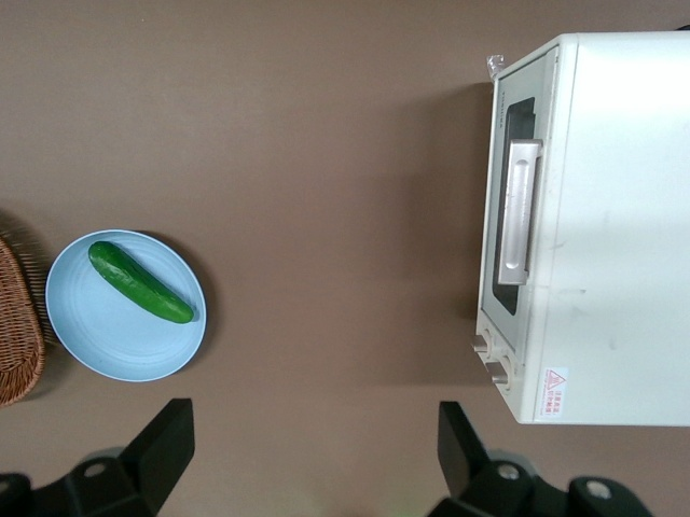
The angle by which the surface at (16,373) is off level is 28°.
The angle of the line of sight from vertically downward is 14°.
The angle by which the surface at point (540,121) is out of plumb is 6°.
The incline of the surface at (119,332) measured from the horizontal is 1°.
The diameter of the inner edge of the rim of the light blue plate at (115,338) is 211 millimetres.
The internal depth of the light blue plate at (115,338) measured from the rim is 18 millimetres.
